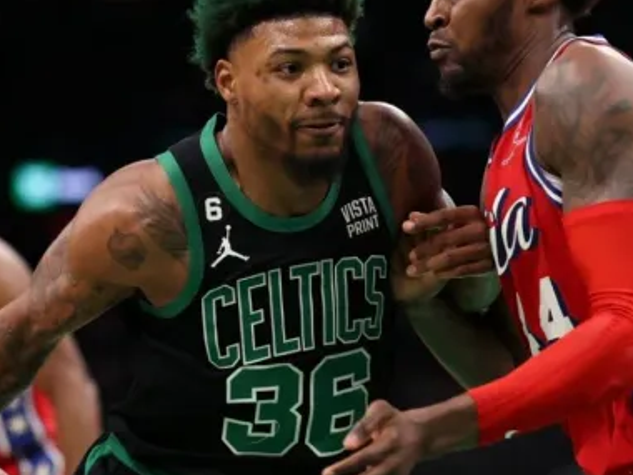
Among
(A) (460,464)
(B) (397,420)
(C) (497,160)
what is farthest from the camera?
(A) (460,464)

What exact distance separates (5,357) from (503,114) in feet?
4.63

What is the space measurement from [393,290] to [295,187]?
392mm

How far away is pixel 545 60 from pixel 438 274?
0.57 metres

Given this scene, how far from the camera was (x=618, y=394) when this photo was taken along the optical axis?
322 cm

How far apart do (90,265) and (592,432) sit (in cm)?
128

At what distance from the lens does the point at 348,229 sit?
3.98 m

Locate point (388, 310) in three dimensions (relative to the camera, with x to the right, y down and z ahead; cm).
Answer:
(19, 19, 411)

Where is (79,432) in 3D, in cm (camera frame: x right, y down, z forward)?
(-90, 74, 598)

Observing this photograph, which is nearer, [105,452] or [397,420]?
[397,420]

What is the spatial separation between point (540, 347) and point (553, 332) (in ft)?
0.46

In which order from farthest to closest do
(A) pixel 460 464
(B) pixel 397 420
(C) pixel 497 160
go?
1. (A) pixel 460 464
2. (C) pixel 497 160
3. (B) pixel 397 420

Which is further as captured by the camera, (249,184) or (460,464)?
(460,464)

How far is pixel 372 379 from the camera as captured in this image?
4096 mm

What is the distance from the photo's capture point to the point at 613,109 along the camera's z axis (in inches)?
129

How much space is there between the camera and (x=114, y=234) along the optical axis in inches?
153

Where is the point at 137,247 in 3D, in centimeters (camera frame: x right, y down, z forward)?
(-44, 2, 388)

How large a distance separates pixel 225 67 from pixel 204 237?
44 cm

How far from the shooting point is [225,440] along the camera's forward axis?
3978 millimetres

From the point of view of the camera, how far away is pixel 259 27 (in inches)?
154

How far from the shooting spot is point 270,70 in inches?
151

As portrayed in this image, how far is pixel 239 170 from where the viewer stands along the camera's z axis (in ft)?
13.1
